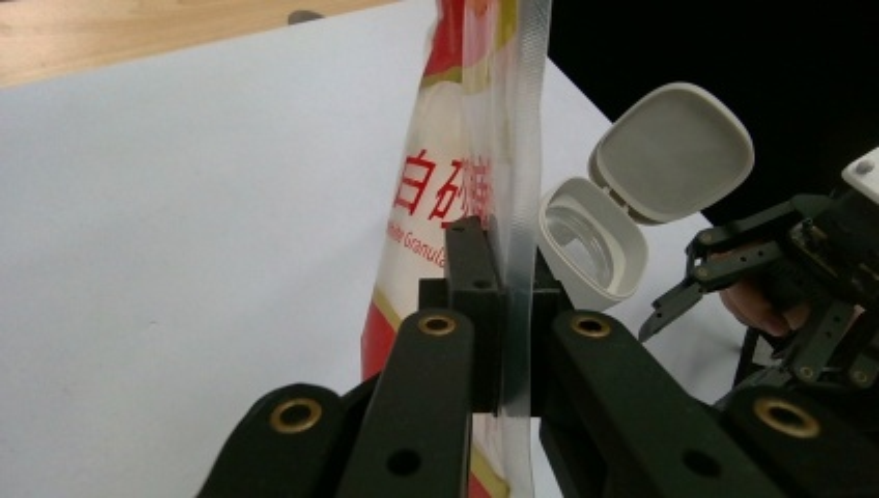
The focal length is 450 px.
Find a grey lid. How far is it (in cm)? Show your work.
Location: (672, 154)
Opposite edges: (625, 204), (724, 106)
Apparent size = √((724 - 625)² + (204 - 106)²) = 139 px
Actual size ≈ 7.8 cm
Depth = focal length × actual size / apparent size = 450 × 7.8 / 139 = 25.3 cm
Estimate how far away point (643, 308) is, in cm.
41.2
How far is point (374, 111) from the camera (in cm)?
37.5
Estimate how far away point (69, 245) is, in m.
0.229
